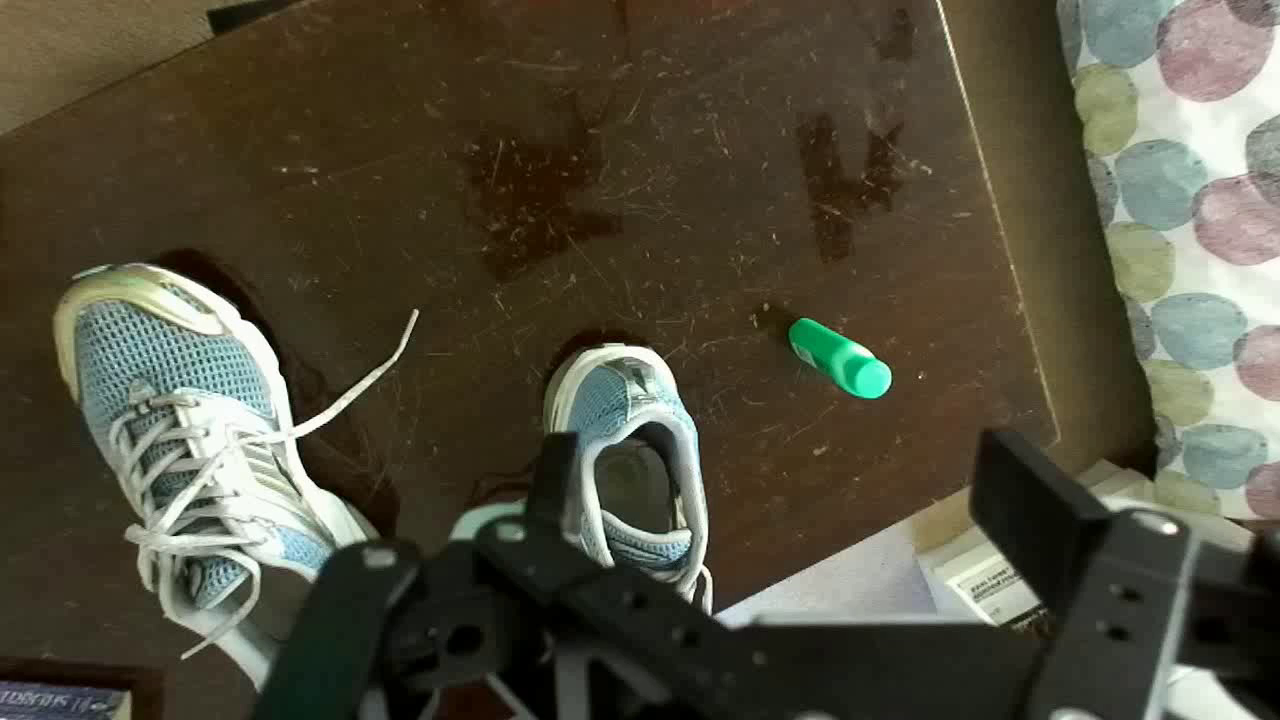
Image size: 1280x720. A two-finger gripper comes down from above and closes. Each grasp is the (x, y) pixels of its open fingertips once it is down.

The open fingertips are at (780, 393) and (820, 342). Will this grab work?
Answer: No

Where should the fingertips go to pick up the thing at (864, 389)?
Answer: [[816, 390], [867, 332]]

